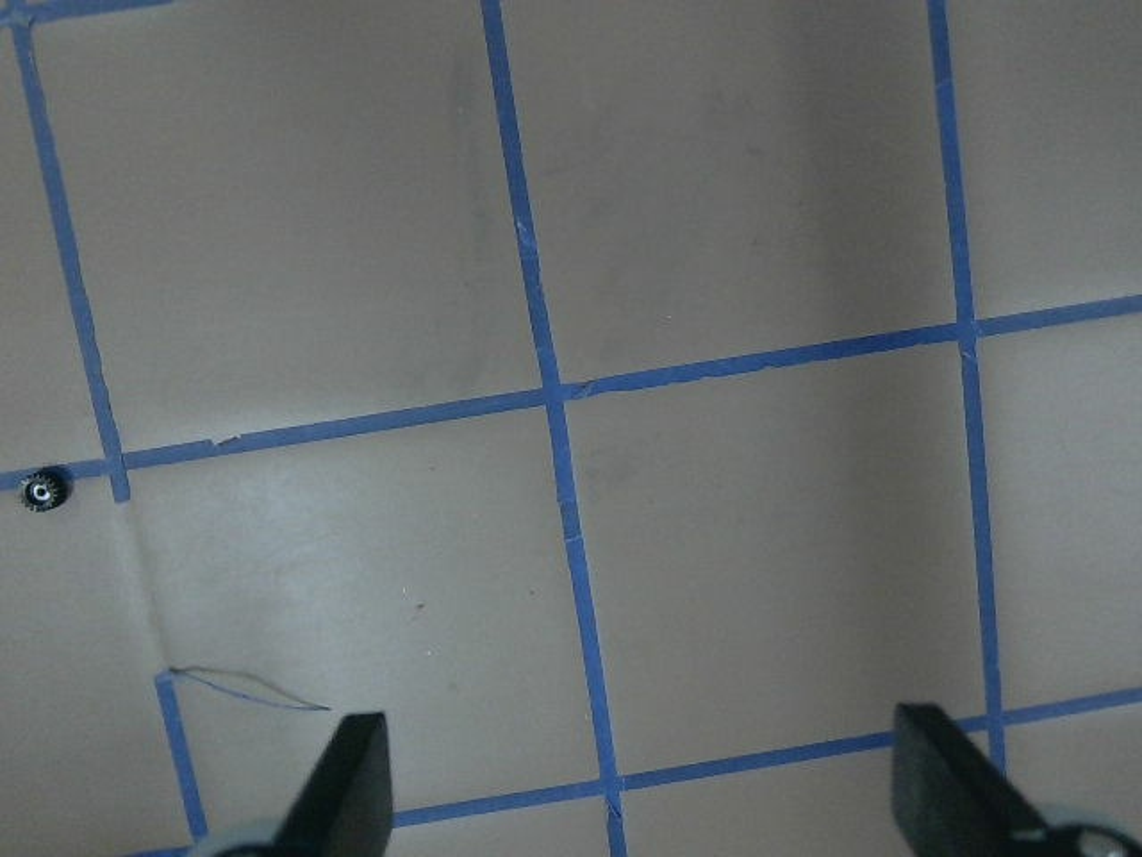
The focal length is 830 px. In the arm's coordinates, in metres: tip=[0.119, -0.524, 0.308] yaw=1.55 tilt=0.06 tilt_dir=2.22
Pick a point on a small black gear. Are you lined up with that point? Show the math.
Small black gear: pixel (41, 490)
Spot straight below the gripper: (574, 496)
Gap right in the picture ~ -0.292 m
Gap up in the picture ~ 0.013 m
Picture right, in the arm's axes = (cos(yaw), sin(yaw)) = (cos(1.55), sin(1.55)) = (0.021, 1.000)
Picture up, in the arm's axes = (-sin(yaw), cos(yaw)) = (-1.000, 0.021)
Move = gap right * picture right + gap up * picture up = -0.292 * (0.021, 1.000) + 0.013 * (-1.000, 0.021) = (-0.019, -0.292) m
New position = tip + move = (0.119, -0.524) + (-0.019, -0.292) = (0.100, -0.816) m
Length of the move = sqrt((-0.019)**2 + (-0.292)**2) = 0.293 m
Lined up (within 0.02 m)? 0.293 >= 0.02, so no
